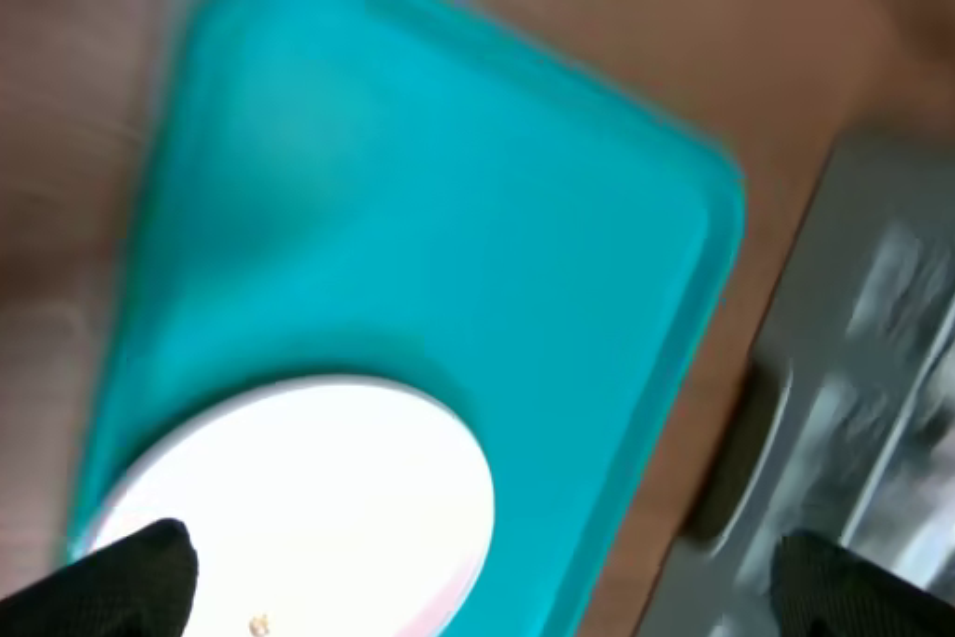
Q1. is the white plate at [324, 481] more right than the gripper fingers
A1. No.

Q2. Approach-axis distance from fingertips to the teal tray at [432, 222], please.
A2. Around 19.8 centimetres forward.

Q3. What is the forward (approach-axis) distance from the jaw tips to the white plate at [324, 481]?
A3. 15.4 centimetres forward.

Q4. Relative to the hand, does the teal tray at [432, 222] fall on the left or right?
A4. I'd say left.

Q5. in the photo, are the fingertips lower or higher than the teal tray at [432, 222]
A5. In the photo, the fingertips appear lower than the teal tray at [432, 222].

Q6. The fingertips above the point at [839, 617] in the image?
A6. Yes.

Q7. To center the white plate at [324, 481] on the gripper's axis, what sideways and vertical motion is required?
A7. It's 7.5 centimetres left and 11.3 centimetres down in the gripper's frame.

